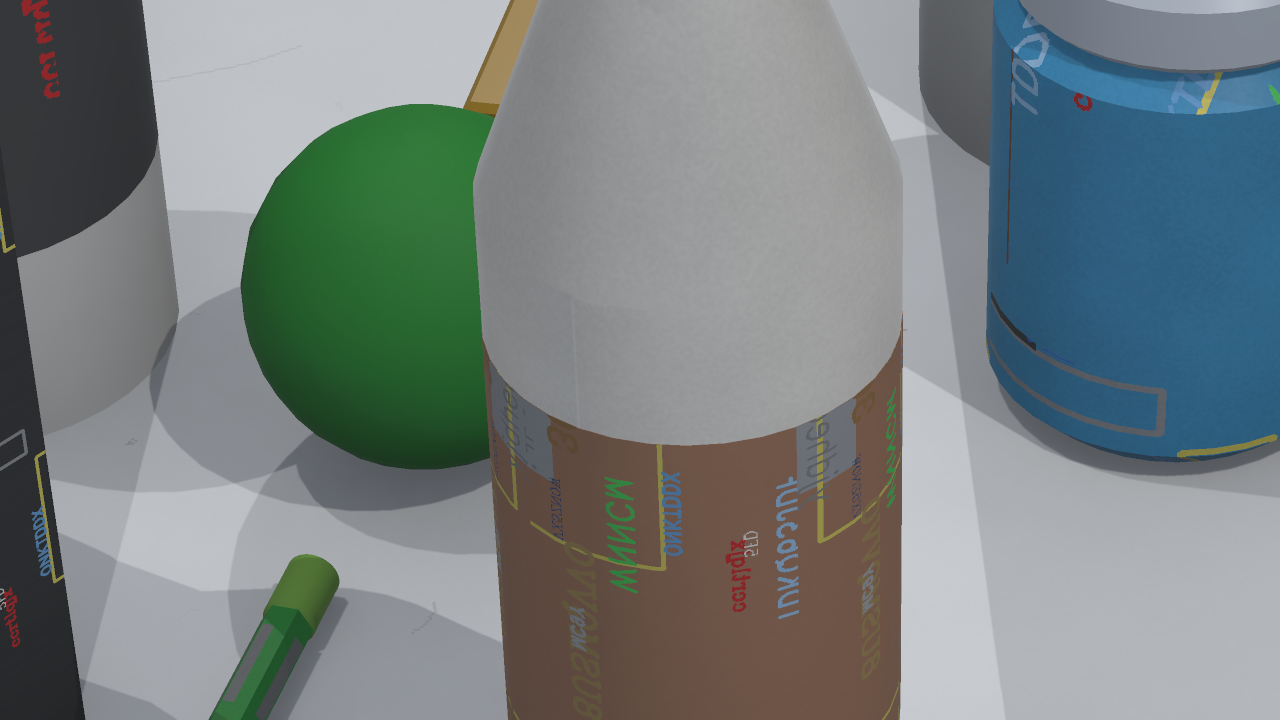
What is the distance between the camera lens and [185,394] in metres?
0.791

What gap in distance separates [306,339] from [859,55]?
0.591 feet

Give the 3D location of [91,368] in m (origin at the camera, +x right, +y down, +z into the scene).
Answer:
(-0.100, 0.002, 0.781)

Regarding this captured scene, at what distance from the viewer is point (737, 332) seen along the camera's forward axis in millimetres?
579

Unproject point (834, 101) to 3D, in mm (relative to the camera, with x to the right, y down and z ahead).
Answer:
(26, -35, 579)

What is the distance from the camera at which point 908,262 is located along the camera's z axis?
0.817 m

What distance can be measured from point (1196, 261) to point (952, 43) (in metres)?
0.117

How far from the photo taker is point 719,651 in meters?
0.613

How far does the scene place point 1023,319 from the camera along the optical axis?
759 millimetres

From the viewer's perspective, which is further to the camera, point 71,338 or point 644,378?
point 71,338

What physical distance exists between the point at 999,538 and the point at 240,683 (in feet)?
0.446

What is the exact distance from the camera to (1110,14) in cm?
71.0

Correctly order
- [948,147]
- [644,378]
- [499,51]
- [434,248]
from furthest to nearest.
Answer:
1. [948,147]
2. [499,51]
3. [434,248]
4. [644,378]

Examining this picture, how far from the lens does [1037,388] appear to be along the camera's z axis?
764 mm

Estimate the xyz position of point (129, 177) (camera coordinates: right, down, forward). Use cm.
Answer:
(-9.1, -3.3, 77.1)

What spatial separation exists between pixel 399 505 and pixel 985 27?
153 mm

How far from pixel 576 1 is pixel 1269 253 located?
0.202 m

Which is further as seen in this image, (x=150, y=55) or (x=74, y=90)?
(x=150, y=55)

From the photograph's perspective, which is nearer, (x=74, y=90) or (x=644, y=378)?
(x=644, y=378)

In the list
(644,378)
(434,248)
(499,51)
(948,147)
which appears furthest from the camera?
(948,147)

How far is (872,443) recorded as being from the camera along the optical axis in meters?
0.607

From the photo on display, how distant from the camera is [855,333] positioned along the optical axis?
591 mm

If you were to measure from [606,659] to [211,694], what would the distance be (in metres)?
0.127
